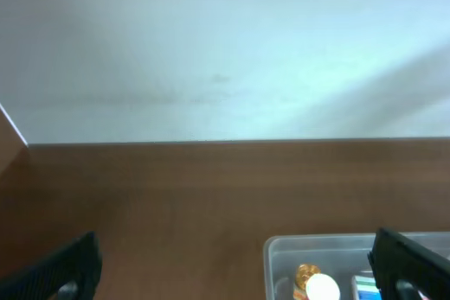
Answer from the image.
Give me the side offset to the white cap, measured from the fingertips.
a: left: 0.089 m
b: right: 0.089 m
b
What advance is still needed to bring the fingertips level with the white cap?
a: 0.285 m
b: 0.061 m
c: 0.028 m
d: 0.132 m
d
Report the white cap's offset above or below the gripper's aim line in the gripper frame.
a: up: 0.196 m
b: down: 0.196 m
b
